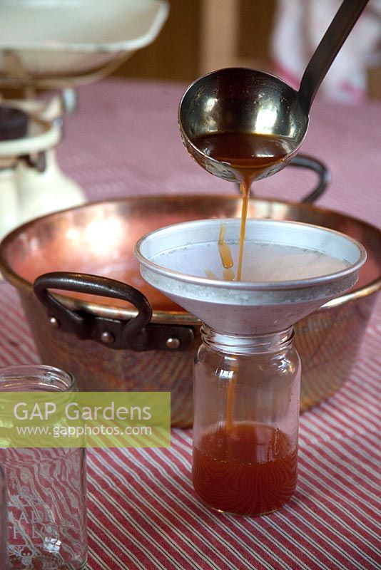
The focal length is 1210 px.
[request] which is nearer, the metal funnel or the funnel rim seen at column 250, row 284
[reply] Of the metal funnel and the funnel rim seen at column 250, row 284, the lower depth value goes to the funnel rim.
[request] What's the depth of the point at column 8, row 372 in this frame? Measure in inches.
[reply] The photo places the point at column 8, row 372 at a depth of 31.1 in.
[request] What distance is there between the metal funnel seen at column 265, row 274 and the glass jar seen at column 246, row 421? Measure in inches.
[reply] As the crow flies, the metal funnel seen at column 265, row 274 to the glass jar seen at column 246, row 421 is 4.1 in.
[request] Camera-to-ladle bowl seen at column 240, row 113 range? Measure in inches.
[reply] The depth at the ladle bowl seen at column 240, row 113 is 34.7 in.
